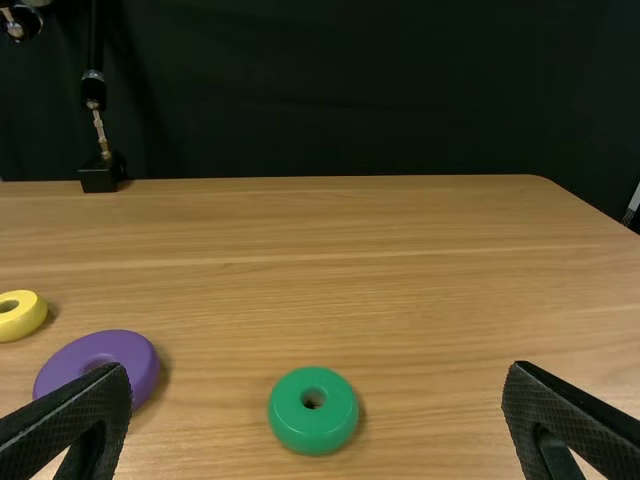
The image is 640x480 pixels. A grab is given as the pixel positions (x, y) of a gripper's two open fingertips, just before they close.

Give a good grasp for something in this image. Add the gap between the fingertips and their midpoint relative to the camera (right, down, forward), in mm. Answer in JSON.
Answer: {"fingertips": [[252, 413], [372, 418]], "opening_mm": 78, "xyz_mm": [-1, 114, 252]}

